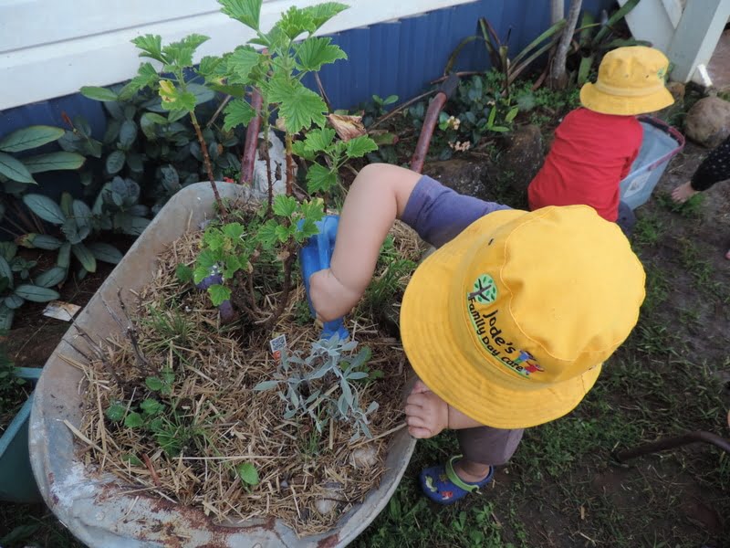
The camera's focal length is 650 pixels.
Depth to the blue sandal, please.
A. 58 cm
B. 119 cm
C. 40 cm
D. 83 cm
B. 119 cm
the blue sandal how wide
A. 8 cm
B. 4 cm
A. 8 cm
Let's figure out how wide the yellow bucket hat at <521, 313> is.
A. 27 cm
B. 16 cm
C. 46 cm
A. 27 cm
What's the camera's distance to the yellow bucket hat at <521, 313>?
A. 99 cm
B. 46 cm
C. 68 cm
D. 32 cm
C. 68 cm
